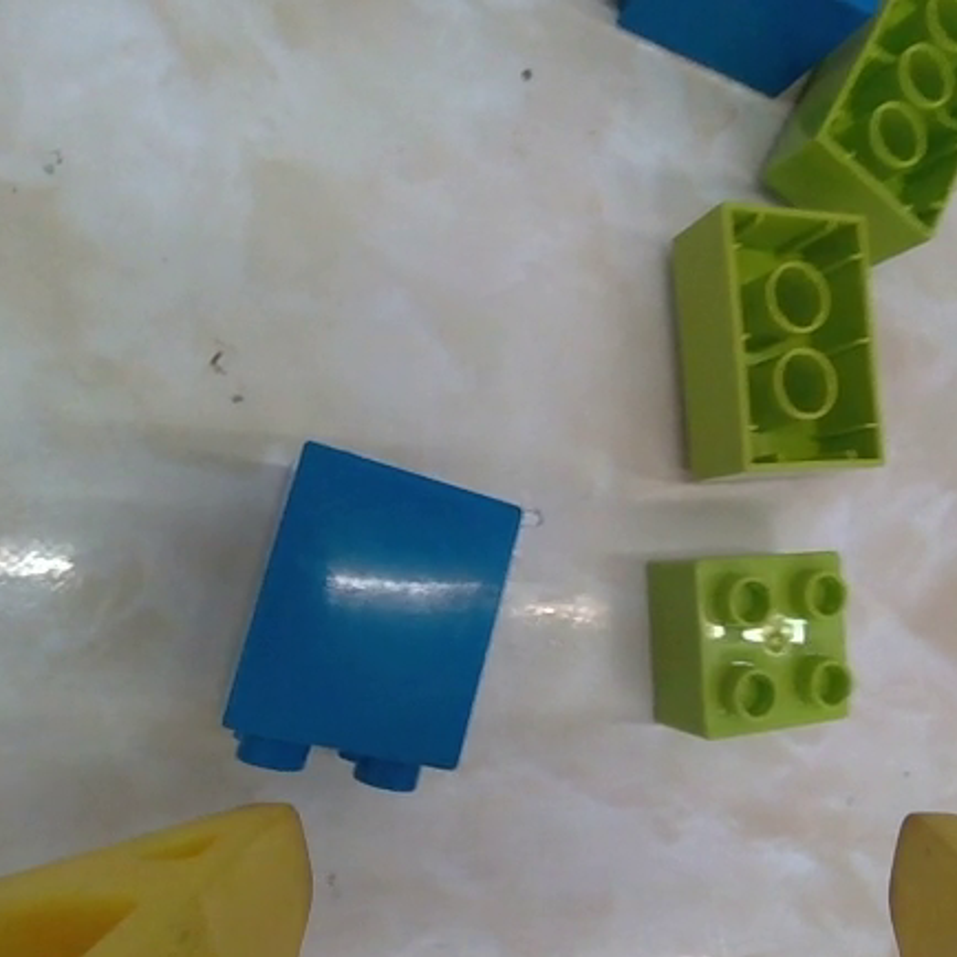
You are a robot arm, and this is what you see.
Query: In a mirrored copy of the camera image, which side of the lime green brick seen at [748, 627] would the blue lego seen at [360, 662] appear on: right or left? Format: JSON
Result: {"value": "right"}
Query: Which side of the image, right or left, is farther from the lime green brick seen at [748, 627]? Format: JSON
Result: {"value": "left"}
